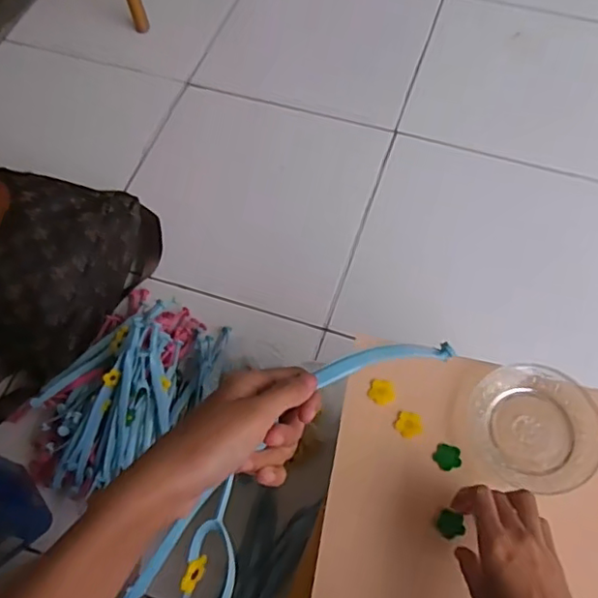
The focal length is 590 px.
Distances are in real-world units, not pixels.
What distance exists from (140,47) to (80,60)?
14.7 cm

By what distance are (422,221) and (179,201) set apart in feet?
1.33

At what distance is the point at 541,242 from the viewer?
3.013ft

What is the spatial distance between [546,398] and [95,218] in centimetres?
58.3

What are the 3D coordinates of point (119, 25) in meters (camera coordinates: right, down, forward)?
(-0.397, -0.605, 1.305)

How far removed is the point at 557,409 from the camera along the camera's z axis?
53.4cm

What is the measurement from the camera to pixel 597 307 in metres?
0.86

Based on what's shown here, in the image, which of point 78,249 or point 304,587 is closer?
point 304,587

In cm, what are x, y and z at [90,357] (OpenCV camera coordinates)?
(-27.0, 7.6, 76.3)

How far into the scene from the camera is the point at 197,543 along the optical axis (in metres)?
0.36

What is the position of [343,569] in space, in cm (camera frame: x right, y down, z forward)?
(3.6, 22.3, 48.8)

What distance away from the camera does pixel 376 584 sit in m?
0.48

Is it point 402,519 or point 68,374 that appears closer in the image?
point 402,519

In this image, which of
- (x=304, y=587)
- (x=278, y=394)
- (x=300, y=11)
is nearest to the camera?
(x=278, y=394)

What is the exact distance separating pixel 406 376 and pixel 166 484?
0.31 metres

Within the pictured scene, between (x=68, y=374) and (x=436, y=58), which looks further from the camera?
(x=436, y=58)

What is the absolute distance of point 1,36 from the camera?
1.11m

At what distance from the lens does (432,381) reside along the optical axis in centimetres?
55.6

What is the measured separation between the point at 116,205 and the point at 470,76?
65.5 cm

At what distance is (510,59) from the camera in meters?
1.04

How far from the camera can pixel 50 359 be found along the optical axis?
0.76m

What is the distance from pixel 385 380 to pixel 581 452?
0.18 metres

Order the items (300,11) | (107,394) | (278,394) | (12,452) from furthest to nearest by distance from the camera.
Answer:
(300,11)
(12,452)
(107,394)
(278,394)
